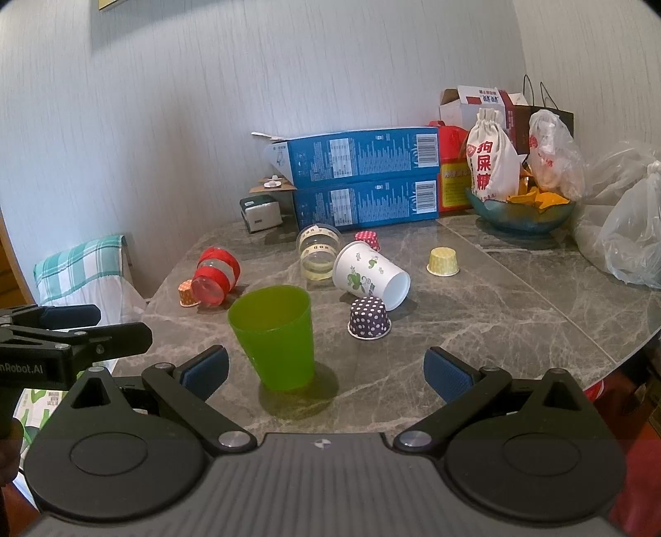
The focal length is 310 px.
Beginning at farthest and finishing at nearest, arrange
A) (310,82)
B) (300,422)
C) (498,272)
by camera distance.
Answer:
1. (310,82)
2. (498,272)
3. (300,422)

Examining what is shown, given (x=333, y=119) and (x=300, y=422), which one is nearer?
(x=300, y=422)

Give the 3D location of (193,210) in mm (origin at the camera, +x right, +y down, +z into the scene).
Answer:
(-392, -199, 827)

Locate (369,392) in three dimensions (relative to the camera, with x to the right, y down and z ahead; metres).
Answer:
(0.037, 0.104, 0.265)

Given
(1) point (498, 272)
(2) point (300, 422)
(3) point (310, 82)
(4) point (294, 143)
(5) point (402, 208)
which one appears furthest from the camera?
(3) point (310, 82)

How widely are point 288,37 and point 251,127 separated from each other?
286mm

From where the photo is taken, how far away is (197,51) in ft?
2.054

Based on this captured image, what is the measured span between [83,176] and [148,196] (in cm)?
27.0

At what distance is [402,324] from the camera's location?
34.3cm

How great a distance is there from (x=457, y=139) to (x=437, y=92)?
296mm

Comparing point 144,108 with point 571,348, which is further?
point 144,108

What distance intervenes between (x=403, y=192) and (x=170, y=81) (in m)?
0.710

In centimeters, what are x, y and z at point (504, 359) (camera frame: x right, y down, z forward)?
(17.6, 8.1, 26.3)

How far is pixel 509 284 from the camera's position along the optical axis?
376mm

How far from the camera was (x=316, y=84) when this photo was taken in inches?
28.44

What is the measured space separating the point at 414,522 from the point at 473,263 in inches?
18.24

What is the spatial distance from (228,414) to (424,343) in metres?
0.210

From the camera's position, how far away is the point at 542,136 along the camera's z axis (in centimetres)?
40.8

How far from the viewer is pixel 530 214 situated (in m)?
0.442

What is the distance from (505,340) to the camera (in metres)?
0.287

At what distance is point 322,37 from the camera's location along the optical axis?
66.0 centimetres

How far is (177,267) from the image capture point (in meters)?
0.614

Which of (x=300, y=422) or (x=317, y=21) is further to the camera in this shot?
(x=317, y=21)
